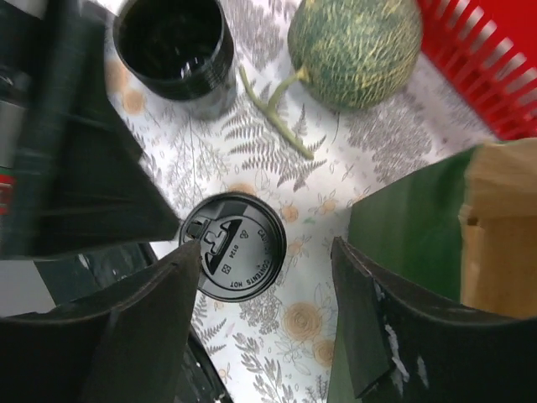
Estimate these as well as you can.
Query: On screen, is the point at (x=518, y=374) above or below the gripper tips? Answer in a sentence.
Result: The point at (x=518, y=374) appears below the gripper tips in the shot.
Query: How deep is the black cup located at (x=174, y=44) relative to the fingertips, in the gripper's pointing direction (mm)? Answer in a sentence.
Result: Measured along the approach axis, the fingertips are short of the black cup located at (x=174, y=44) by 241 millimetres.
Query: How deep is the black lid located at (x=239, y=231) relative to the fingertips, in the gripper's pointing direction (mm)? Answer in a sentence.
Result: Measured along the approach axis, the fingertips are short of the black lid located at (x=239, y=231) by 71 millimetres.
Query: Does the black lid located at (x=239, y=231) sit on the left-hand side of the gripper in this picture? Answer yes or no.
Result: Yes.
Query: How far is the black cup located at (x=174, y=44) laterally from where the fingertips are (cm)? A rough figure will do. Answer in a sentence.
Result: Lining my fingers up with the black cup located at (x=174, y=44) takes a sideways move of 9 centimetres to the left.
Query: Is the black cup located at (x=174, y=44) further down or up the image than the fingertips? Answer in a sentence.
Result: The black cup located at (x=174, y=44) is further up in the image.
